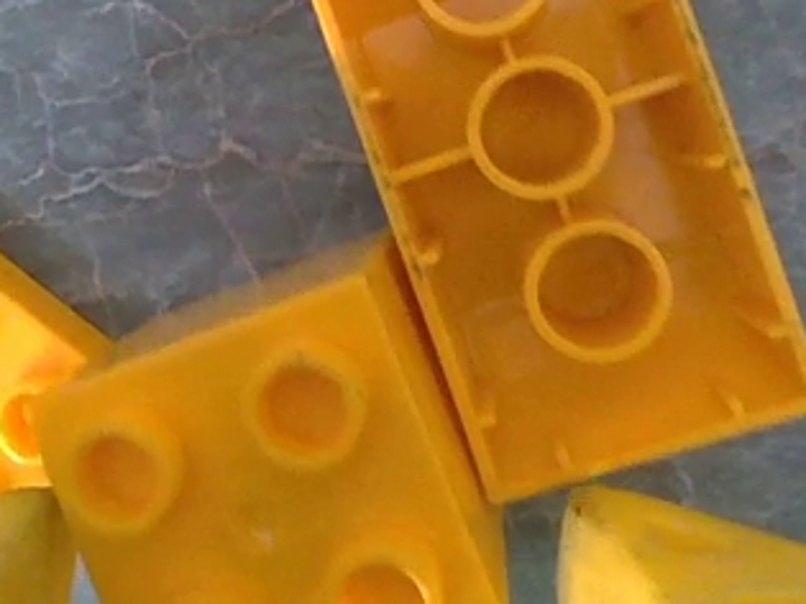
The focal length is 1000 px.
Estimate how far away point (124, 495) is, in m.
0.08
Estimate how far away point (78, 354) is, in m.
0.11
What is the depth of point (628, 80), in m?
0.09
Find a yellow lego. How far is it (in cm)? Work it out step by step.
Pixel: (523, 65)
Edges: (381, 186), (711, 69)
Size in the image = √((711 − 381)² + (186 − 69)²) = 350 px
Physical size ≈ 3.1 cm
Depth = focal length × physical size / size in the image = 1000 × 3.1 / 350 = 8.9 cm
